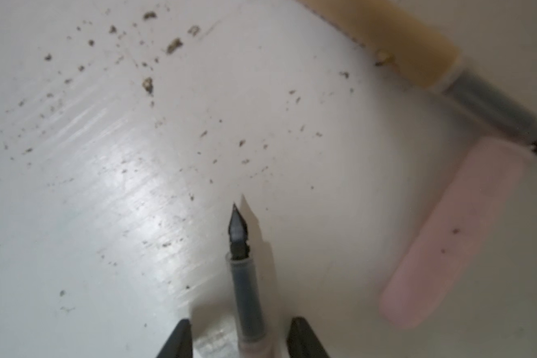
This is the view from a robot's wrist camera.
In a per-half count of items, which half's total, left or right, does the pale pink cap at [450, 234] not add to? left
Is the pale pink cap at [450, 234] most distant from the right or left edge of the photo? left
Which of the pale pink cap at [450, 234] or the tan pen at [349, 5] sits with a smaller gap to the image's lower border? the pale pink cap
